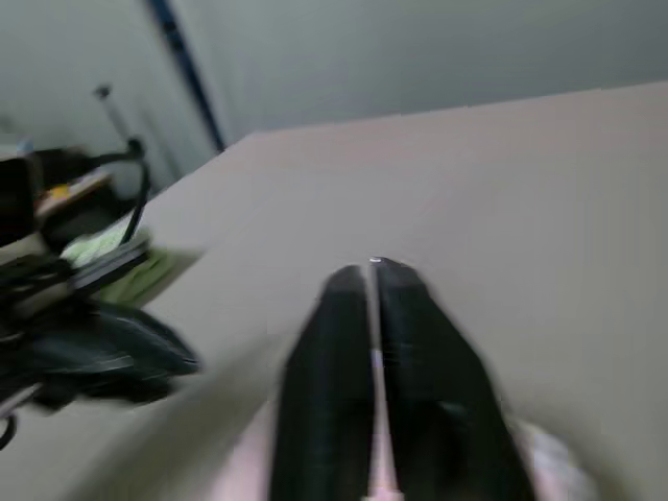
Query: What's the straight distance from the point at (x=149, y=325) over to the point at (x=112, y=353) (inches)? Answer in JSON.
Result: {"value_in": 0.7}
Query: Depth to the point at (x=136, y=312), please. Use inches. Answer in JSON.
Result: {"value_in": 6.6}
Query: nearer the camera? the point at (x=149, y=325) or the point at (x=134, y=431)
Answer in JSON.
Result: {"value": "point at (x=149, y=325)"}
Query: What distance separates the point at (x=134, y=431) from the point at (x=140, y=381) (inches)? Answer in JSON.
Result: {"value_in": 7.0}
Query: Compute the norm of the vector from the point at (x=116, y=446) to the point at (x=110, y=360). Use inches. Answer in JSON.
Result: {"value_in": 7.0}
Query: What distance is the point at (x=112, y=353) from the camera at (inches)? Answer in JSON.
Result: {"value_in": 5.7}
